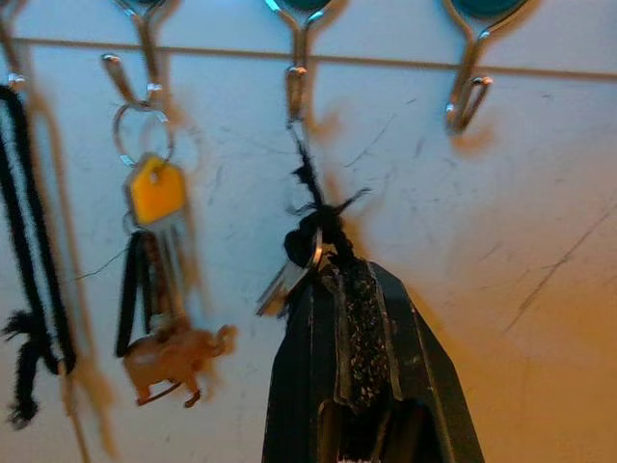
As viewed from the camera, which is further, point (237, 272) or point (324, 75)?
point (237, 272)

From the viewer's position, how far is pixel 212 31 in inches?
4.05

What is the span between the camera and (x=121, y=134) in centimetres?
11.6

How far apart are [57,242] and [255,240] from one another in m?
0.072

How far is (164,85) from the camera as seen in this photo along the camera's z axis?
0.110 m

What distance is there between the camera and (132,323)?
0.432 feet

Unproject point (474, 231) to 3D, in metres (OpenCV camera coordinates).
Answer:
(0.048, 0.002, 0.113)

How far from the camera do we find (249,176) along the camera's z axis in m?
0.115

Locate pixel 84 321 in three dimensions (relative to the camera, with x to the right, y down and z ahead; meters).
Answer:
(-0.085, 0.036, 0.147)

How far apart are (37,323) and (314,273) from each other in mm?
108

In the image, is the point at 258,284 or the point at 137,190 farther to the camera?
the point at 258,284

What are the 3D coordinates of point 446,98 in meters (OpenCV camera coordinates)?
(0.036, -0.033, 0.102)

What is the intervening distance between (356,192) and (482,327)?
0.059 m

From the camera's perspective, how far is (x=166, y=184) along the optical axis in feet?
0.373

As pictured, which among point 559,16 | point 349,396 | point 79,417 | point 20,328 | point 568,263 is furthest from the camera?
point 79,417

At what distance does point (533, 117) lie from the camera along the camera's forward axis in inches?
3.95

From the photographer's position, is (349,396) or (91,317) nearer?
(349,396)

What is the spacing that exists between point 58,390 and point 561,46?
0.205 metres

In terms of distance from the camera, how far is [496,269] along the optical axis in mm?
116

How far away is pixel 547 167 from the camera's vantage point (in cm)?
10.4

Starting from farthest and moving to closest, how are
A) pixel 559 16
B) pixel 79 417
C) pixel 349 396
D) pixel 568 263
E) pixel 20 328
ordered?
1. pixel 79 417
2. pixel 20 328
3. pixel 568 263
4. pixel 559 16
5. pixel 349 396

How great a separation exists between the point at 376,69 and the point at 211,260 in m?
0.076

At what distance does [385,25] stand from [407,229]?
0.055 metres
